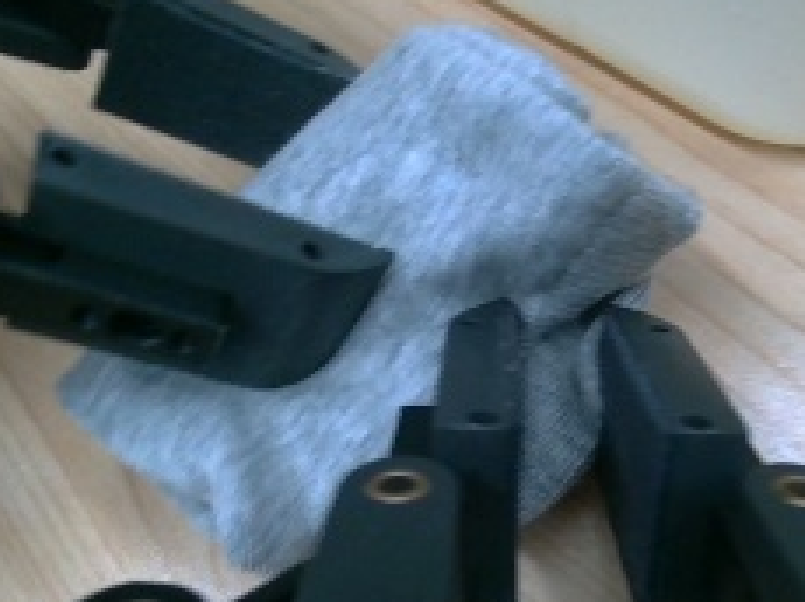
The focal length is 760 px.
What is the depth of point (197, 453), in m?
0.093
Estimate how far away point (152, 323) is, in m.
0.082
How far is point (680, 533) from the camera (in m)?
0.073
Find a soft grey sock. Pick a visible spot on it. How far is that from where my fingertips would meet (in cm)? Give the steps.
Where the fingertips would meet: at (550, 371), depth ≈ 11.0 cm
Soft grey sock: at (453, 162), depth ≈ 9.5 cm
Ahead = object depth − fingertip depth = 9.5 − 11.0 = -1.5 cm
Right of the fingertips ≈ -1.3 cm
Down from the fingertips ≈ -2.7 cm
Straight-line distance = √(ahead² + right² + down²) = √((-1.5)² + (-1.3)² + (-2.7)²) = 3.4 cm
